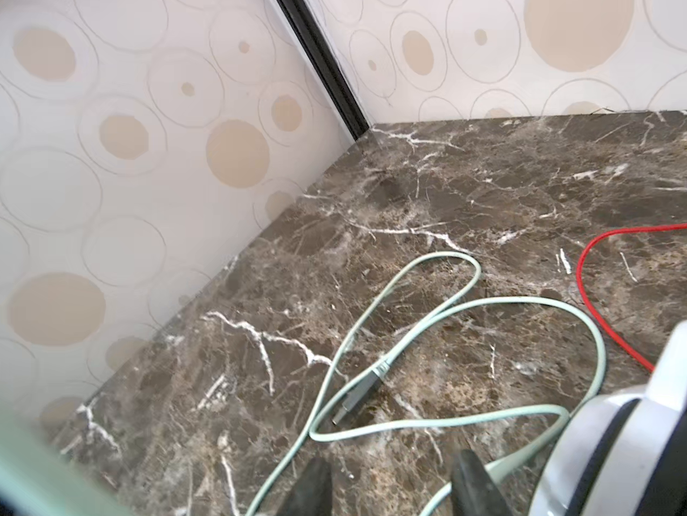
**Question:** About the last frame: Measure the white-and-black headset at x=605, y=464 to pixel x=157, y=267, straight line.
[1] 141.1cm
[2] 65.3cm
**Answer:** [2] 65.3cm

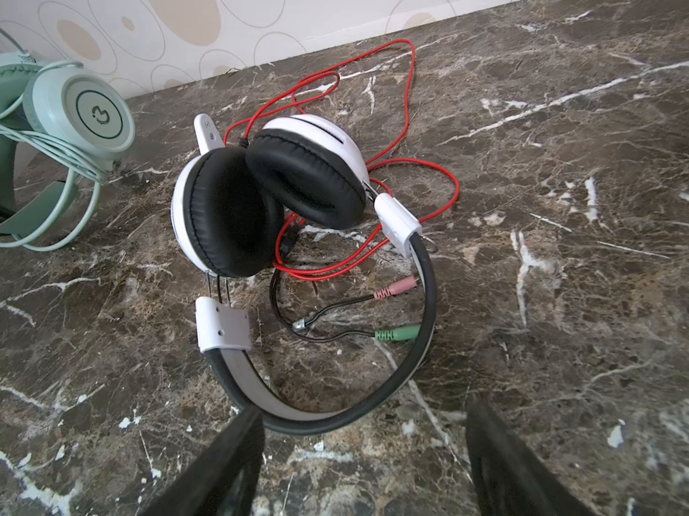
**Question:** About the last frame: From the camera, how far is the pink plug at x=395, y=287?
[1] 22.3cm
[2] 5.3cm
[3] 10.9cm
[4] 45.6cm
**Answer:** [1] 22.3cm

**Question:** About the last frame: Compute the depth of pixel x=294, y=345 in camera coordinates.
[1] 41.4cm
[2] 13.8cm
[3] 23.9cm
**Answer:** [3] 23.9cm

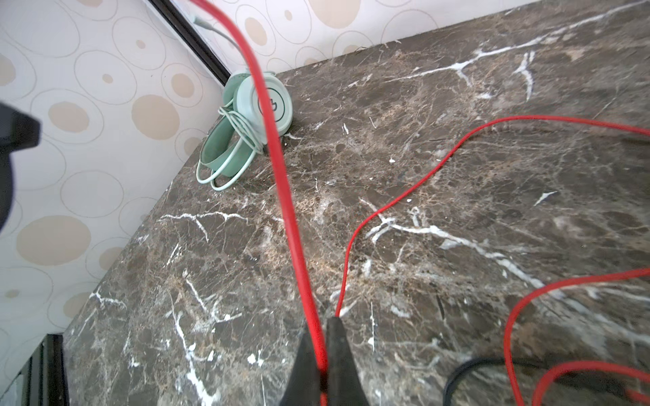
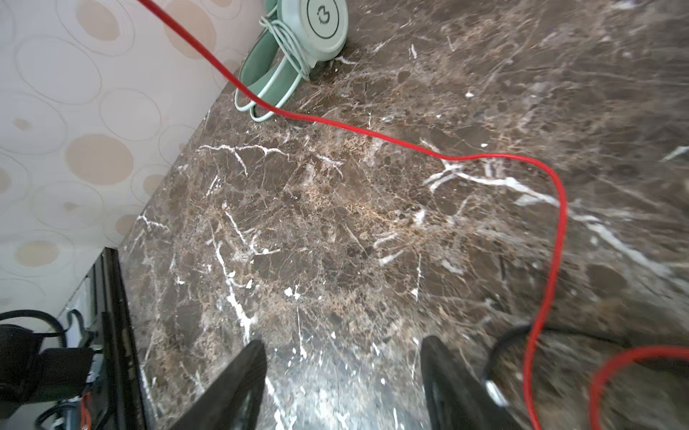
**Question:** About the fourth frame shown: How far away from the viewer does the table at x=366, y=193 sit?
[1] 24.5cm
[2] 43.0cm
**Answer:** [1] 24.5cm

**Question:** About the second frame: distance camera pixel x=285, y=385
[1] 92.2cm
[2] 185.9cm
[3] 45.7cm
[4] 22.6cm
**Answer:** [4] 22.6cm

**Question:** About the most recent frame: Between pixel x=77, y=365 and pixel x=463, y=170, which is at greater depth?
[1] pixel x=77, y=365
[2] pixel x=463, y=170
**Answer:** [1] pixel x=77, y=365

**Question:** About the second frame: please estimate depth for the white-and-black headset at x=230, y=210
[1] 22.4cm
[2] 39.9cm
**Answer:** [1] 22.4cm

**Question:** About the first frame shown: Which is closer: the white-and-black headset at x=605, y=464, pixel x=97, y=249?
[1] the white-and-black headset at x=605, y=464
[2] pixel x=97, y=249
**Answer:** [1] the white-and-black headset at x=605, y=464

